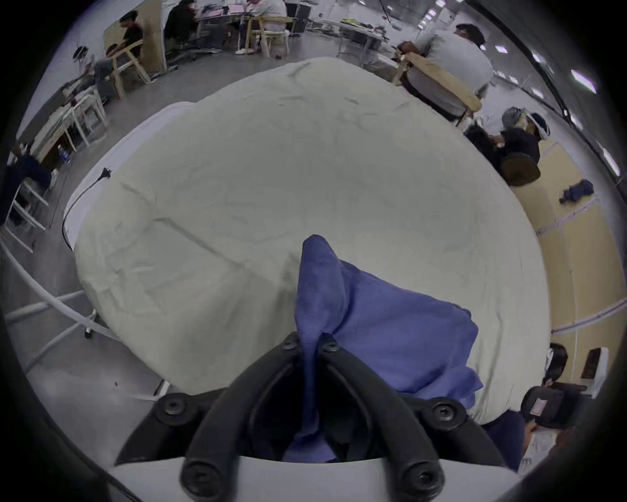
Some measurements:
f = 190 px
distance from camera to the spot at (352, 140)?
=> The depth is 280 mm.
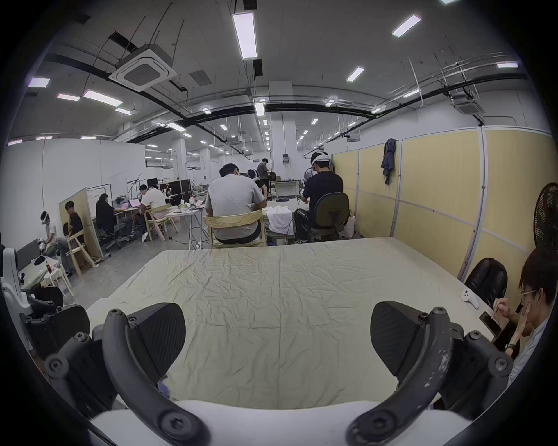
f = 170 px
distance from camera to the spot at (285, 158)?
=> The depth is 6219 mm.
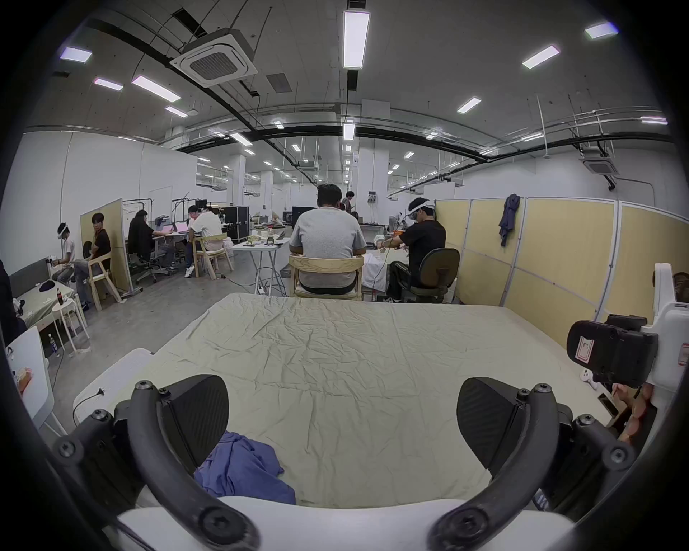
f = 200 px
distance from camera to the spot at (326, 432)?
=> The depth is 429 mm.
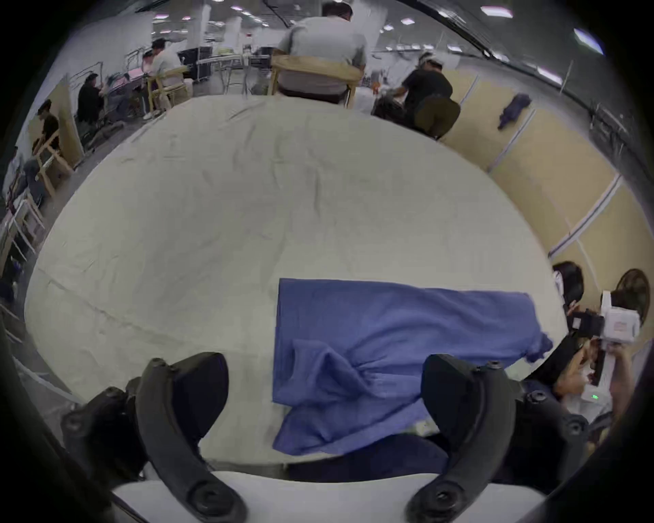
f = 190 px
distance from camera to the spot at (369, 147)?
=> The depth is 487 mm.
